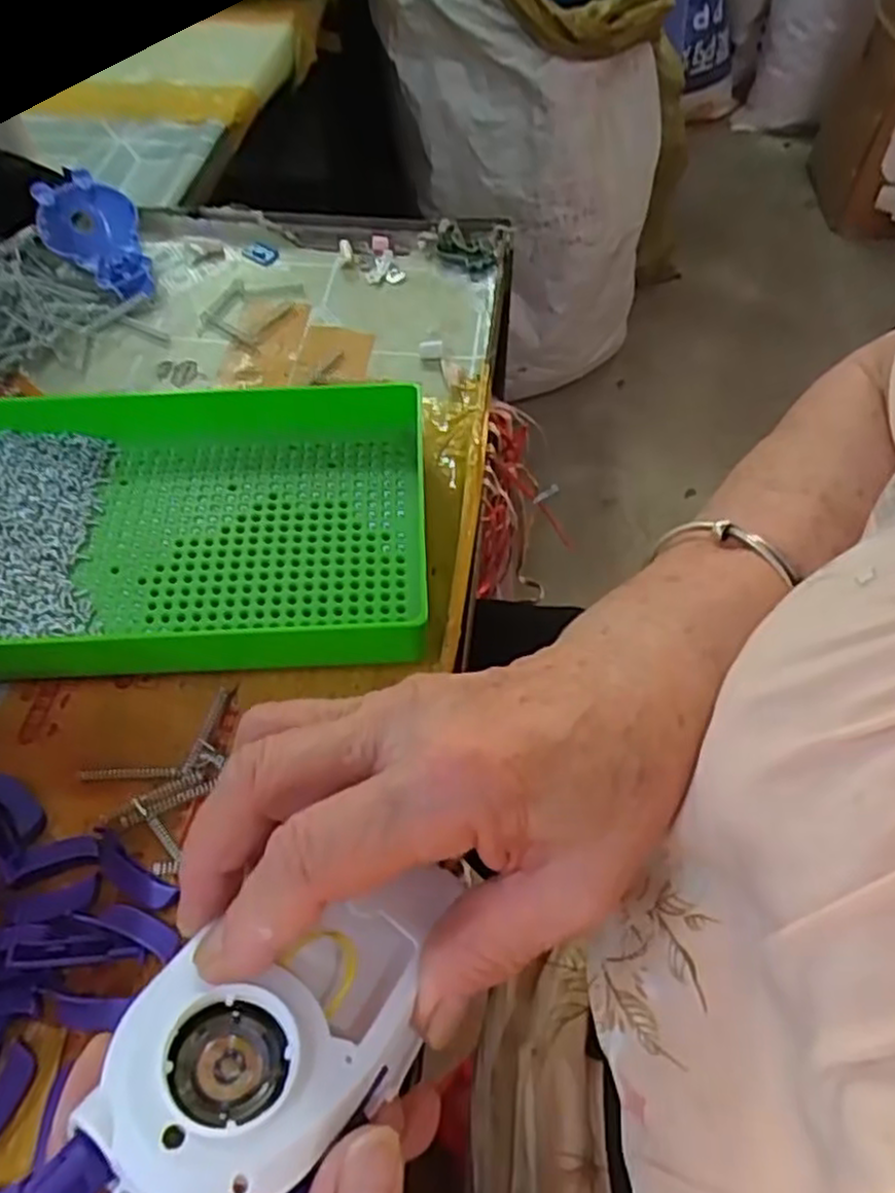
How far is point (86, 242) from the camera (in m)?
0.48
